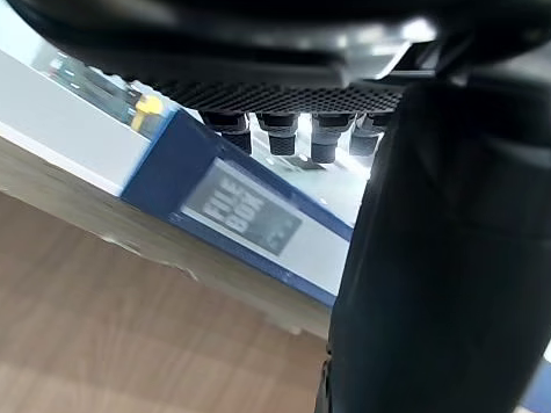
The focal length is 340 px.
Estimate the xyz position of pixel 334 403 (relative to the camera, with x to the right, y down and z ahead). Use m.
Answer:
(0.013, 0.042, 0.073)

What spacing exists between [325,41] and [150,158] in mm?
95

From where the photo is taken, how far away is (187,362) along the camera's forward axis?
1.868ft

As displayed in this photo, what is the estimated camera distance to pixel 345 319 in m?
0.070

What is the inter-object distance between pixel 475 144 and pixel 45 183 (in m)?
0.149

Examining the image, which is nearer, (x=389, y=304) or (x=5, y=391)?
(x=389, y=304)

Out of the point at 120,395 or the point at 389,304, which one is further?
the point at 120,395

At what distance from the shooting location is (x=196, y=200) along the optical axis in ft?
0.442

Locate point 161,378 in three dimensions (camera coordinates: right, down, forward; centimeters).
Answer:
(-17.6, 26.9, 55.6)

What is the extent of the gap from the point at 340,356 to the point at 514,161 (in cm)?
4.9

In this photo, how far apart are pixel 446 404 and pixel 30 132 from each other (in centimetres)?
19.2

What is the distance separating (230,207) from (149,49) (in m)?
0.085

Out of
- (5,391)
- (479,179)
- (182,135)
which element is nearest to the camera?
(479,179)

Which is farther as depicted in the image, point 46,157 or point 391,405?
point 46,157

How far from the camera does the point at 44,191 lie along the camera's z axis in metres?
0.144

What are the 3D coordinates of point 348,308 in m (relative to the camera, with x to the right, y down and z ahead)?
(0.015, 0.020, 0.069)

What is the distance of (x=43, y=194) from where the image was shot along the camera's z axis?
14.6 centimetres

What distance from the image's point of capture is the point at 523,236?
4.7 cm

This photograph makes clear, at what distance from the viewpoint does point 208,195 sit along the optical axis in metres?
0.134

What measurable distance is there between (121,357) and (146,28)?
58.5 cm

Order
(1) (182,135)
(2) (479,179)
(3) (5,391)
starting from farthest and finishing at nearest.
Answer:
(3) (5,391), (1) (182,135), (2) (479,179)

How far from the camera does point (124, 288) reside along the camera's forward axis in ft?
1.769

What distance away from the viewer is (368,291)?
63 millimetres
